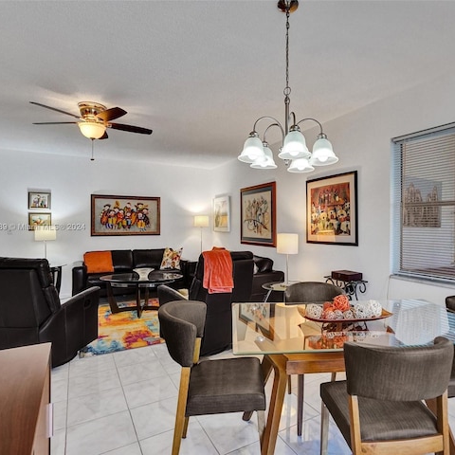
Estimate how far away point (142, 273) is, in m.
4.590
